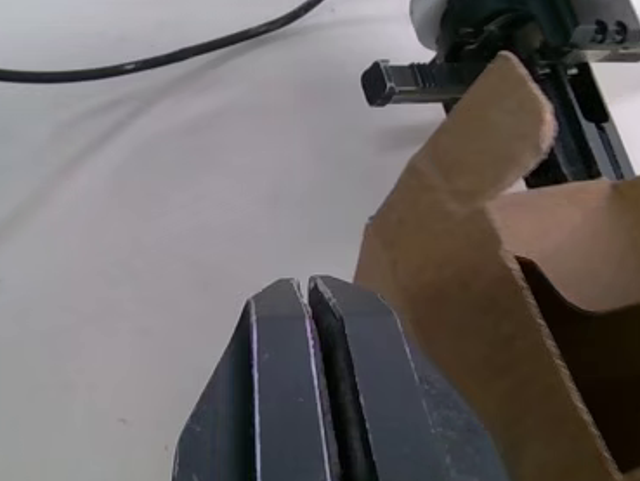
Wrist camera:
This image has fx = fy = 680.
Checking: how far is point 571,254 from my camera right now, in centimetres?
14.2 cm
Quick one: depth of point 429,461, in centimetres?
6.3 cm
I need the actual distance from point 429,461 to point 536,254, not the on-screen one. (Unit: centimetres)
8.5 cm
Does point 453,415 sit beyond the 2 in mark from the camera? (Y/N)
Y
